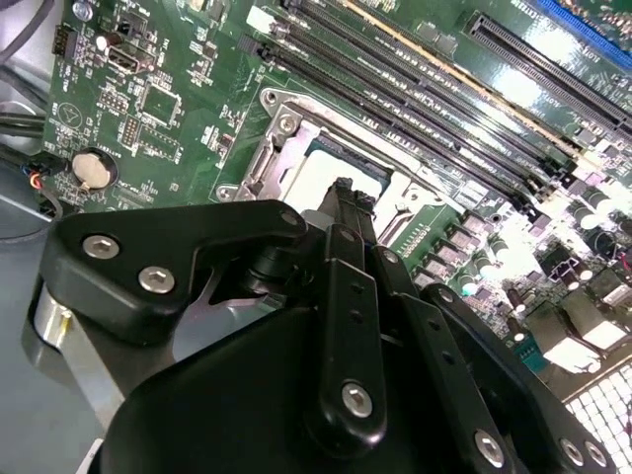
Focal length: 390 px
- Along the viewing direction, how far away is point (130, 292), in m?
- 0.067m
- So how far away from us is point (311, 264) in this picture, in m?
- 0.112m
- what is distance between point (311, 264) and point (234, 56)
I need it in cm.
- 11.0cm
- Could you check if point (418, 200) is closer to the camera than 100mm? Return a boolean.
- false
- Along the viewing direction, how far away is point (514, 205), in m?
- 0.183m
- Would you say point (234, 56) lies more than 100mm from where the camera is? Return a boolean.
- true
